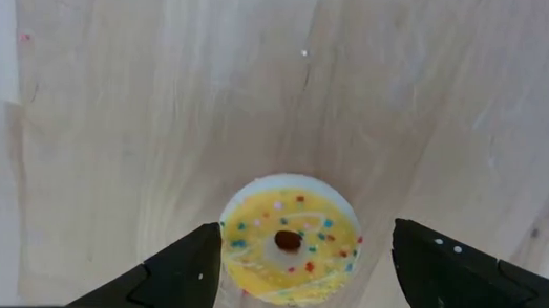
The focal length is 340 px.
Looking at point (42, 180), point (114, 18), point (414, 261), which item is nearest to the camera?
point (414, 261)

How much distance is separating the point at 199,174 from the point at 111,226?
4.7 centimetres

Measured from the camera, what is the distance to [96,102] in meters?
0.121

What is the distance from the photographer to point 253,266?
121 millimetres

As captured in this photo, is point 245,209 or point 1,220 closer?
point 245,209

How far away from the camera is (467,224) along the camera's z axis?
0.125 m

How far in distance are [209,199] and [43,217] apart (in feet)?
0.240

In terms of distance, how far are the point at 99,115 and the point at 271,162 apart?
64mm

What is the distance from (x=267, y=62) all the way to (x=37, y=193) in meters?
0.107

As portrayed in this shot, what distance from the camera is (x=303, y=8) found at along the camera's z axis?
0.105m

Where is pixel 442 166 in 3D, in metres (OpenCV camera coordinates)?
(0.059, 0.004, 0.118)

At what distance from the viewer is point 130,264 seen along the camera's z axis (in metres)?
0.145

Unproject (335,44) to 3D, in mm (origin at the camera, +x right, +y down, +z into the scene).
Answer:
(19, -34, 108)

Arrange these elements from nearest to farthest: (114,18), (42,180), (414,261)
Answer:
(414,261), (114,18), (42,180)

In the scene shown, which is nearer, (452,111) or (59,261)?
(452,111)

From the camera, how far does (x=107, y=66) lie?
116 mm

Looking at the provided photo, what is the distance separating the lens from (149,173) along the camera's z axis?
0.422 ft

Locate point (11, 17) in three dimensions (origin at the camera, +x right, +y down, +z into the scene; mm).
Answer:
(-87, -45, 113)

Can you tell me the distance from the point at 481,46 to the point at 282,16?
0.201 feet

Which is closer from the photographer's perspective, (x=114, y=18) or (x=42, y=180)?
(x=114, y=18)

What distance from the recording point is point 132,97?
119 mm

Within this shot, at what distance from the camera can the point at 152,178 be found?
0.424 feet

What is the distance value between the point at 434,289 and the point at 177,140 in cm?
9.3
